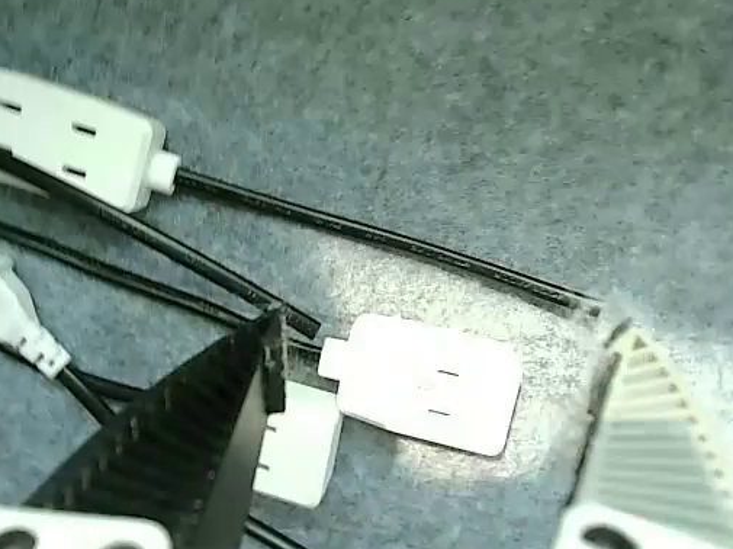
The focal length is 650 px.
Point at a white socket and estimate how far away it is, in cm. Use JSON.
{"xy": [428, 382], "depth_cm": 19.8}
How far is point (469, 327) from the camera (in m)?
0.21
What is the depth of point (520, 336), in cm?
20.6
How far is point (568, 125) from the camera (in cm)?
19.6
